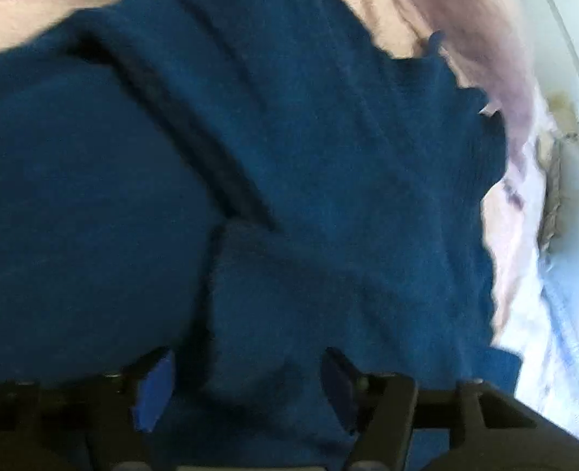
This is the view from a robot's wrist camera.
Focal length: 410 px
Measured from the camera, the spot at (497,75) is 41.3 cm away.
The direct distance between the spot at (21,446) and the spot at (520,427) works out to 10.2 cm.
Between the spot at (263,237) and the spot at (65,370), the nearer to the camera turns out to be the spot at (65,370).
In this image, the depth of the spot at (114,121) is roughly 13.3 cm.
The straight-line distance between the spot at (497,75) and the spot at (263,237) is 41.2 cm.
